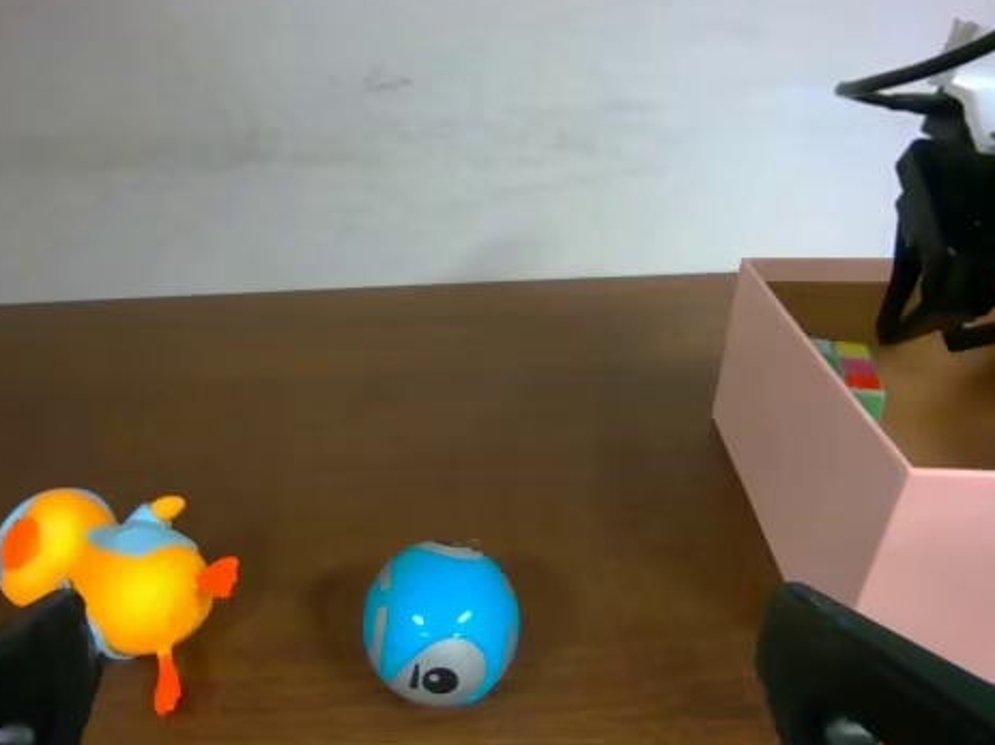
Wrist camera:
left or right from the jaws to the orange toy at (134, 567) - left
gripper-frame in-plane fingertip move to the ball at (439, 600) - right: 2 mm and down: 105 mm
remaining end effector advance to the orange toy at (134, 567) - 141 mm
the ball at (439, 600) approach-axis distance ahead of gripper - 114 mm
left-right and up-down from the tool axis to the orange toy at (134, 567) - left: 117 mm and down: 115 mm
